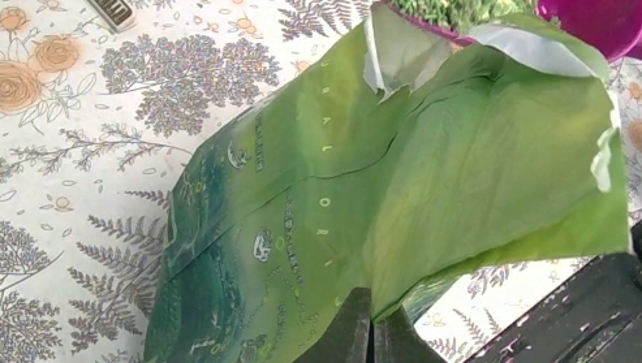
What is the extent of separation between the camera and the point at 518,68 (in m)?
0.14

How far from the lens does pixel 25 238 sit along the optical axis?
0.37 metres

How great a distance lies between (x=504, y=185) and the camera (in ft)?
0.41

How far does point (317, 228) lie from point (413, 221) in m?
0.06

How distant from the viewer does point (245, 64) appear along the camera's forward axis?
46.6 centimetres

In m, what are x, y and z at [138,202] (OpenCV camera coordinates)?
(-0.123, 0.015, 0.400)

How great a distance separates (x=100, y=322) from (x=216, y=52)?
0.732 feet

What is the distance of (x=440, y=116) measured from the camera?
0.504 feet

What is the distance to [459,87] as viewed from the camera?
15.6cm

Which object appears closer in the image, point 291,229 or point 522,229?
point 522,229

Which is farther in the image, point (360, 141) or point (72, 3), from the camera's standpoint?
point (72, 3)

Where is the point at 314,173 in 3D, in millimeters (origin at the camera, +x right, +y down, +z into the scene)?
(-2, -2, 202)

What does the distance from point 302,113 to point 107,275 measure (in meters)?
0.22

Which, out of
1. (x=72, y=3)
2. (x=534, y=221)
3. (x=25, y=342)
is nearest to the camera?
(x=534, y=221)

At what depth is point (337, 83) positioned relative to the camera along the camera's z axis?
0.687 feet

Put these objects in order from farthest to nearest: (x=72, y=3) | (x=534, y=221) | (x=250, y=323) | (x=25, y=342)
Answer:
(x=72, y=3) > (x=25, y=342) > (x=250, y=323) > (x=534, y=221)

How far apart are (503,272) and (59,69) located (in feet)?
1.21

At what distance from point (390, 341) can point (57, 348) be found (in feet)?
1.02

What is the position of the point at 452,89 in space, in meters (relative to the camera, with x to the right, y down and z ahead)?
(0.037, -0.026, 0.157)

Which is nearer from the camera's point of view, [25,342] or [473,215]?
[473,215]

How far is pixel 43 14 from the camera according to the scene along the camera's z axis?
44.1 cm

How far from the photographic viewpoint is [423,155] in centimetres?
15.0
